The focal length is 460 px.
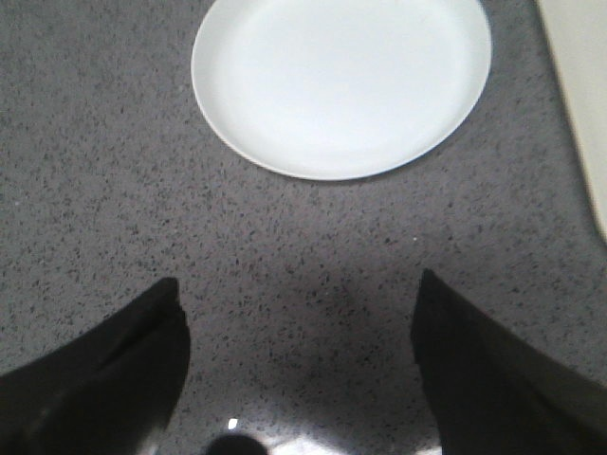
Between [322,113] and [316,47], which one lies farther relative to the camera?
[316,47]

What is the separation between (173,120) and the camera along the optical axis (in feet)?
1.033

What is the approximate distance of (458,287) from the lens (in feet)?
0.801

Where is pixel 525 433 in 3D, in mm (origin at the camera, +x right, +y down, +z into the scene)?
(33, 34, 69)

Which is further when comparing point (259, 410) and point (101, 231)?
point (101, 231)

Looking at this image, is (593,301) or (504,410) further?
(593,301)

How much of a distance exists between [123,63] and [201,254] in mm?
164

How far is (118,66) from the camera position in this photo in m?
0.339

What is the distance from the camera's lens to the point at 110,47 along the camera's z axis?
1.141 feet

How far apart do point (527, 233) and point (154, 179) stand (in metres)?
0.223

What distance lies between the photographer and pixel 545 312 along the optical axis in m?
0.233

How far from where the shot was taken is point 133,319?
0.089m

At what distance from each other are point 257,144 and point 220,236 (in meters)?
0.061

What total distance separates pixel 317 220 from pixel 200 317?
85 mm

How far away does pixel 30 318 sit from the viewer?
277 millimetres

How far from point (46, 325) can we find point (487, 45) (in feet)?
0.999

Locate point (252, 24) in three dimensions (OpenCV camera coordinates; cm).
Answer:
(-3.6, -12.9, 33.0)

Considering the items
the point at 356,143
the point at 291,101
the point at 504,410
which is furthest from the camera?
the point at 291,101

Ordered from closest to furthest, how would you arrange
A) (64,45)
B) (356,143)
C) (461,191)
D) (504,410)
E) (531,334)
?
1. (504,410)
2. (531,334)
3. (461,191)
4. (356,143)
5. (64,45)

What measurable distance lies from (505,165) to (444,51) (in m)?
0.087

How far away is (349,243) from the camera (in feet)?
0.862

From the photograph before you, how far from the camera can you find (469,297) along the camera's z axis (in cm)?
24.2

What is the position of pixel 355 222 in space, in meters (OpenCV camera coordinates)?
(0.029, 0.009, 0.267)
